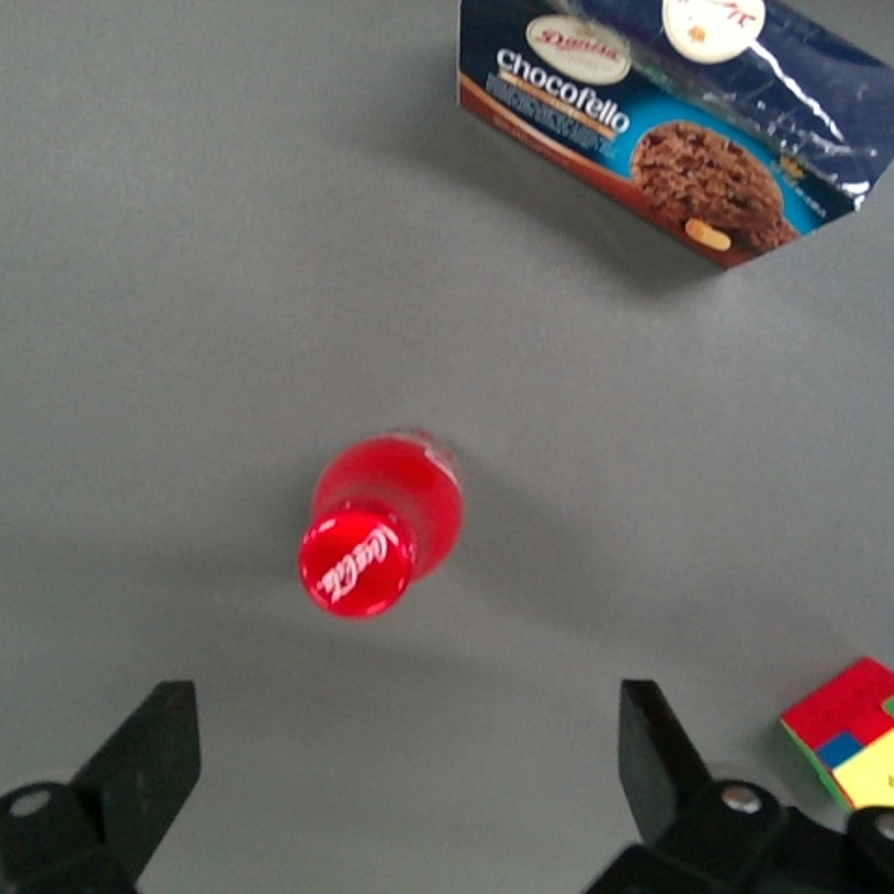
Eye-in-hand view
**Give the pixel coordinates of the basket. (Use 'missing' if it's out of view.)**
missing

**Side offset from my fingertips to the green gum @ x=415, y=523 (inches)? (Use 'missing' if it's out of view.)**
missing

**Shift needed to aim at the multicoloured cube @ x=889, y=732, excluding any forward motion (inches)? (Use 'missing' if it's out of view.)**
8 to the right, 4 down

